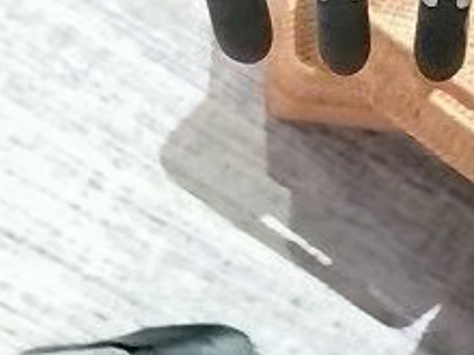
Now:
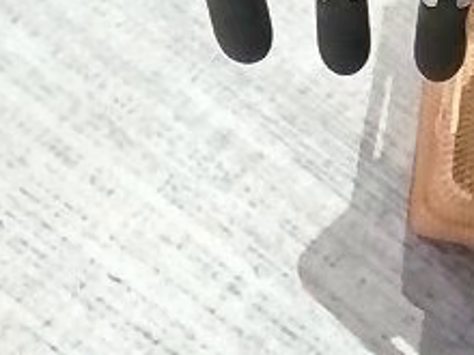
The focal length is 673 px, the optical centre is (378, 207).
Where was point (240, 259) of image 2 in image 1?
[98, 155]
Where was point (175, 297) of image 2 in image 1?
[34, 196]
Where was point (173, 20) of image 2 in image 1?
out of view
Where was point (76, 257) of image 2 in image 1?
out of view
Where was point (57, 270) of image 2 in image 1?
out of view
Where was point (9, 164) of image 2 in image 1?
out of view
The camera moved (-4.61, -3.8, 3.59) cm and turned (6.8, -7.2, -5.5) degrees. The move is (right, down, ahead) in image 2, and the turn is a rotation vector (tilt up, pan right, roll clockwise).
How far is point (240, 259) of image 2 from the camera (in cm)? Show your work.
Match in image 1: (98, 155)
Lens distortion: small
Without the rotation = (98, 155) rotated by (-6.8, 7.2, 5.5) degrees = (196, 214)
Disparity in y = 214 - 259 = -45 px
Pixels from centre = 214 - 207 = 7 px
Depth = (focal length · move down - pixels from centre · move ahead) / disparity = (673 · (-3.8) - 7 · 3.59) / (-45) = (-2557.4 - 25.13) / (-45) = -2582.53 / (-45) = 57.4 cm
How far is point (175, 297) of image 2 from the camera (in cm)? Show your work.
Match in image 1: (34, 196)
Lens distortion: small
Without the rotation = (34, 196) rotated by (-6.8, 7.2, 5.5) degrees = (133, 247)
Disparity in y = 247 - 297 = -50 px
Pixels from centre = 247 - 207 = 40 px
Depth = (focal length · move down - pixels from centre · move ahead) / disparity = (673 · (-3.8) - 40 · 3.59) / (-50) = (-2557.4 - 143.6) / (-50) = -2701 / (-50) = 54.0 cm
